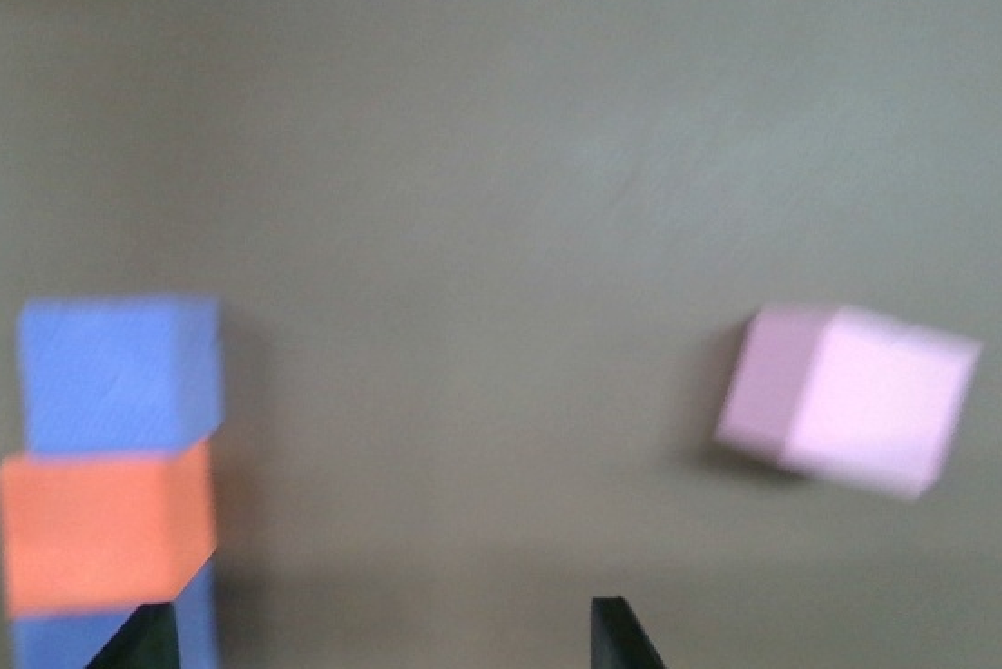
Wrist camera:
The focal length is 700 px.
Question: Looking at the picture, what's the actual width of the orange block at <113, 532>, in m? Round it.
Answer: 0.06

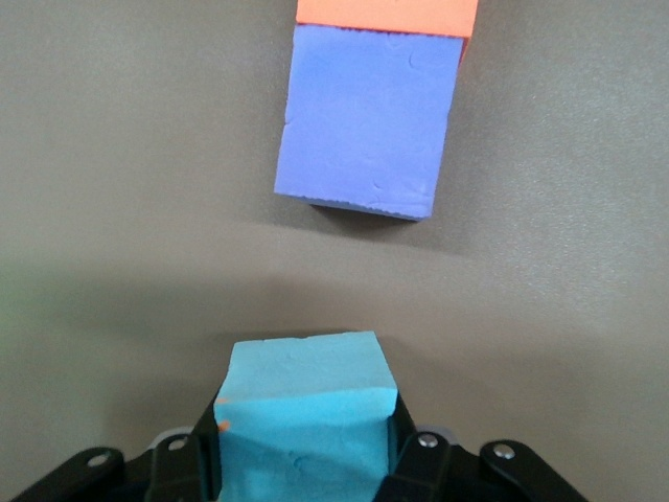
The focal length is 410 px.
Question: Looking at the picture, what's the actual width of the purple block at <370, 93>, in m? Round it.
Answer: 0.06

